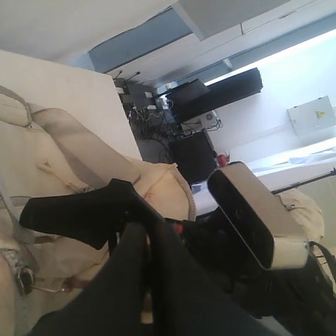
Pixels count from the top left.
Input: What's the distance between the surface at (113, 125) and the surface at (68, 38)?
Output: 190 mm.
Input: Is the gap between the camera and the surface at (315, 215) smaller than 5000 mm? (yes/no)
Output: Yes.
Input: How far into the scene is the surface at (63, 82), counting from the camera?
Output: 561 mm.
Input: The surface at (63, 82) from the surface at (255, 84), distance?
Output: 3851 mm.
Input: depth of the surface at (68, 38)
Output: 573 mm.
